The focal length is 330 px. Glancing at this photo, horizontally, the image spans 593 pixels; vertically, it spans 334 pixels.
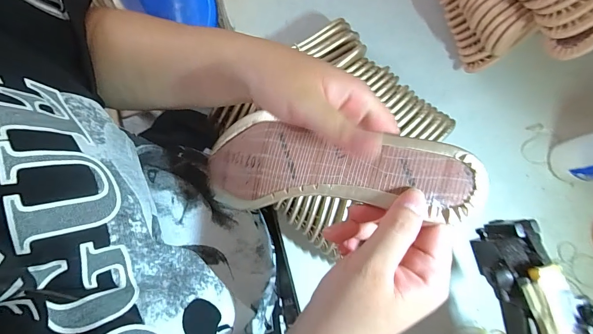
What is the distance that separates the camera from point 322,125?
8.46 inches

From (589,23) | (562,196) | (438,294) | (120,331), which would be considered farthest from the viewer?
(562,196)

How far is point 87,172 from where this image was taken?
19.4cm

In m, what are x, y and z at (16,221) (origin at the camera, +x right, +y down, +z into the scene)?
(-0.142, 0.028, 0.167)

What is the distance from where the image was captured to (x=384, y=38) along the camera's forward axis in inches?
19.36

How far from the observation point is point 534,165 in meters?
0.444

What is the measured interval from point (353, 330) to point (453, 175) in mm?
115

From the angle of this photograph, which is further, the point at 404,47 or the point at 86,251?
the point at 404,47

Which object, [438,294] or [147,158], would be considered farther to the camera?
[147,158]

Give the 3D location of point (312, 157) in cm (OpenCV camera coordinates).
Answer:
(1.1, -0.7, 23.5)

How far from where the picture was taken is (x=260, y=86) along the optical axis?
23.4cm

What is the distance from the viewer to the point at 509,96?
45.9cm

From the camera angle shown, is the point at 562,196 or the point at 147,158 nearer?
the point at 147,158

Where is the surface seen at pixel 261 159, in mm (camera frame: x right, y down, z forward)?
(-26, -5, 247)

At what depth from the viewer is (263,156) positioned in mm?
247

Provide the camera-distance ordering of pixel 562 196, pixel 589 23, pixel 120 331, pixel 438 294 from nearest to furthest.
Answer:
pixel 120 331
pixel 438 294
pixel 589 23
pixel 562 196

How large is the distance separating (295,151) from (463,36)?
340mm

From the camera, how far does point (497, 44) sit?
372 mm

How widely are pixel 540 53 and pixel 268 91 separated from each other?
43.9cm

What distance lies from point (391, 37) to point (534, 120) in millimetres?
230

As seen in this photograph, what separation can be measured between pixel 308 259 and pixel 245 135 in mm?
224

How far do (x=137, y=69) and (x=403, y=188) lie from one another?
0.806ft

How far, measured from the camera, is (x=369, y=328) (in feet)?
0.641
